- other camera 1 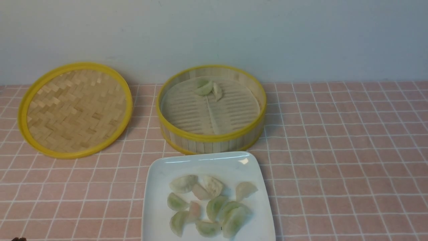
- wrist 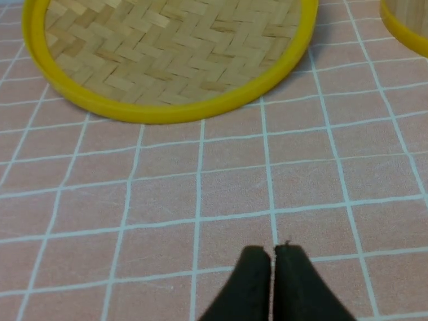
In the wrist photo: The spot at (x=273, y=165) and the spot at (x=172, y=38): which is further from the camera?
The spot at (x=172, y=38)
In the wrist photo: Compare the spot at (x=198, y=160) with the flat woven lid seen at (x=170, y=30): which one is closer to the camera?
The spot at (x=198, y=160)
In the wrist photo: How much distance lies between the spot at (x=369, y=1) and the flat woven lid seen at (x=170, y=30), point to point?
8.1 in
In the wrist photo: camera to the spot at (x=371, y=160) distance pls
12.9 in
